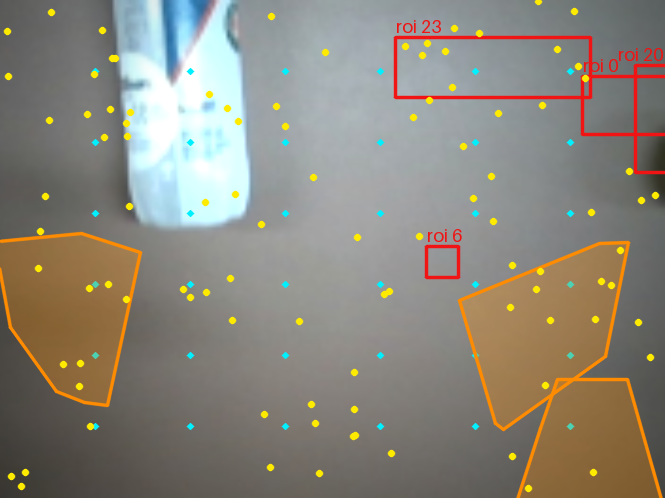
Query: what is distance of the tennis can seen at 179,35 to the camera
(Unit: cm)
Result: about 42.0 cm
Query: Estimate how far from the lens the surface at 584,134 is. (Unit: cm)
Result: about 54.3 cm
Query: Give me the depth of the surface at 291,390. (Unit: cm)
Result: about 54.5 cm
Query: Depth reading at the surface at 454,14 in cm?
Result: about 51.2 cm
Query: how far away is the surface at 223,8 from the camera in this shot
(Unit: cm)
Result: about 43.1 cm
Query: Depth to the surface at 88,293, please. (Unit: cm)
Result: about 50.7 cm
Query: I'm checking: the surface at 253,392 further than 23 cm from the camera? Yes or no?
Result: yes
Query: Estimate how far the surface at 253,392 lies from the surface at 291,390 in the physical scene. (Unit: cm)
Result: about 2.8 cm
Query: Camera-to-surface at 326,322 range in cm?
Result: about 54.0 cm
